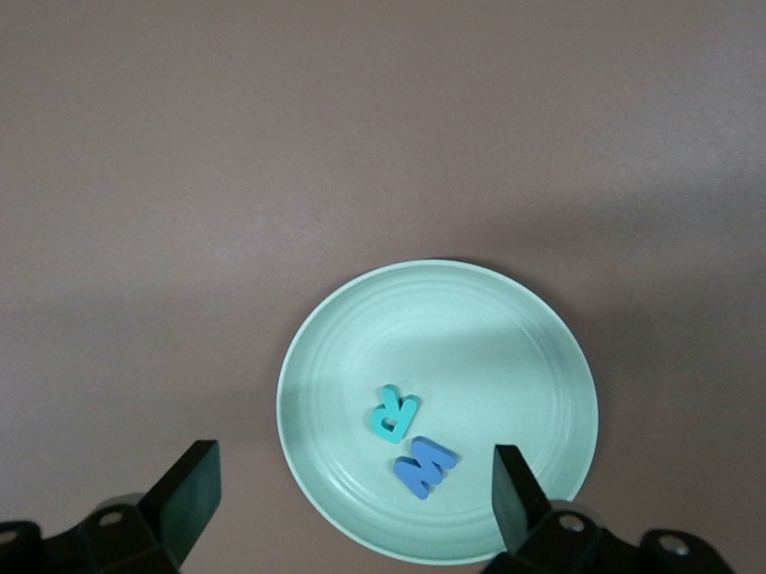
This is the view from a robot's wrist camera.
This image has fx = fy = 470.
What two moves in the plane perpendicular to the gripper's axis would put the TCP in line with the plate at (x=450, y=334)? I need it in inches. Shift 2.0 inches right and 0.9 inches up.
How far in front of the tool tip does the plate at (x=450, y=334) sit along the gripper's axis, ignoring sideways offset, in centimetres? About 13.9 centimetres along the axis.
